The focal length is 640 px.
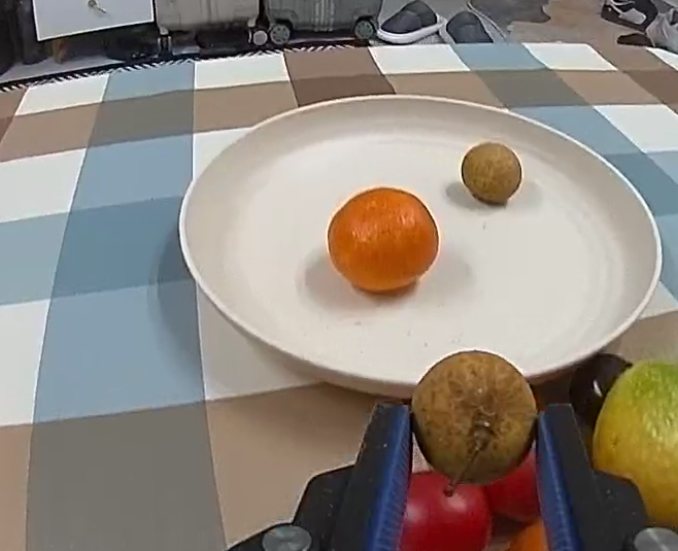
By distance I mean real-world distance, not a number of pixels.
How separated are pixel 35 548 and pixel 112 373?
0.267 ft

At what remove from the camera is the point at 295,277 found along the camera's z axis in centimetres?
28.3

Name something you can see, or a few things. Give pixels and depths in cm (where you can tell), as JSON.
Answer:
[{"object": "cream plate", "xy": [242, 279], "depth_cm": 27.8}, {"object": "brown longan", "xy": [474, 417]}, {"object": "orange tangerine", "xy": [383, 240], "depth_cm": 25.4}]

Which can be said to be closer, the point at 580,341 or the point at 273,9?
the point at 580,341

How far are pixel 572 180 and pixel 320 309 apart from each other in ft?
0.52

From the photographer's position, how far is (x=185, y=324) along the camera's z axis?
267 millimetres

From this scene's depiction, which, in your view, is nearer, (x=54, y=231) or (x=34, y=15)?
(x=54, y=231)

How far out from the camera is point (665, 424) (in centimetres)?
16.2

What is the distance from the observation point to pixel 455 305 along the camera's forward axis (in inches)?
10.60

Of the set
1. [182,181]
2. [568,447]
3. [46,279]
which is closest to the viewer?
[568,447]

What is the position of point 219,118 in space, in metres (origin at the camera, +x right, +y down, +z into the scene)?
(-0.082, -0.102, 0.410)

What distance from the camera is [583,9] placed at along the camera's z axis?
235.1 centimetres

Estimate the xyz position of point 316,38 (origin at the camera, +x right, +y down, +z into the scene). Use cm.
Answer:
(-8.8, -72.3, 186.2)

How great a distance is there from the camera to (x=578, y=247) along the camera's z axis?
294 mm

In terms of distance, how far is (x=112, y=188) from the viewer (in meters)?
0.35

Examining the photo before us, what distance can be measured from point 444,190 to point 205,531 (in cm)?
21.6

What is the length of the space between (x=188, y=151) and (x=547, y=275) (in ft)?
0.74

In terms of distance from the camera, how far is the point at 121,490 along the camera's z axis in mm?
204
